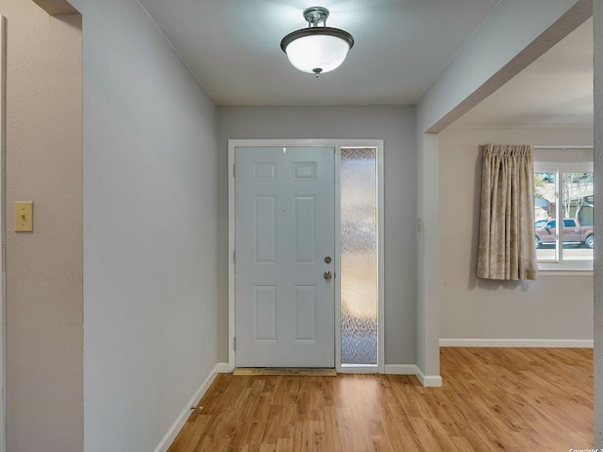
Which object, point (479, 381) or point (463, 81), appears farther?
point (479, 381)

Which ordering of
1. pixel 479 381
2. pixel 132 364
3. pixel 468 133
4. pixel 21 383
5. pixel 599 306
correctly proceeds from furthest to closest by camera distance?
pixel 468 133 > pixel 479 381 > pixel 132 364 > pixel 21 383 > pixel 599 306

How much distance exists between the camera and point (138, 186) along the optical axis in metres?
1.86

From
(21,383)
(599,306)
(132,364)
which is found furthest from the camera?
(132,364)

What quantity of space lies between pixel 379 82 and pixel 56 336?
2706mm

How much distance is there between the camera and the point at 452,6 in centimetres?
185

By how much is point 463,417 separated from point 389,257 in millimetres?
1415

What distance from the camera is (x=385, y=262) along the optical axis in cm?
337

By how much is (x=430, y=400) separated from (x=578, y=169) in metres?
3.30

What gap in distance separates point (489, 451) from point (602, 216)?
1793 millimetres

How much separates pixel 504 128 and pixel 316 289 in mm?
2904

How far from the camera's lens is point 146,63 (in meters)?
1.94

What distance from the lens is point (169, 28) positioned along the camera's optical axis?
208 centimetres

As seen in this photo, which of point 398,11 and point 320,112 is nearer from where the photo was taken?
point 398,11

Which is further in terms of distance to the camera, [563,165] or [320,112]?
[563,165]

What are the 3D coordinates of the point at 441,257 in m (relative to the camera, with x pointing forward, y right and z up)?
(4.12, 1.65, -0.37)

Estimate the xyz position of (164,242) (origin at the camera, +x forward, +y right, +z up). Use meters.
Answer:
(2.20, -0.86, -0.11)

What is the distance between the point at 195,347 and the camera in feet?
9.12

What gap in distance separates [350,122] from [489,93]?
4.57 feet

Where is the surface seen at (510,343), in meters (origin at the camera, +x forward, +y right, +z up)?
(4.09, 2.45, -1.38)

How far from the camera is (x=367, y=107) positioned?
133 inches

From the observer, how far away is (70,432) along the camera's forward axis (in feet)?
4.52

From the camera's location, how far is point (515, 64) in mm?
1770
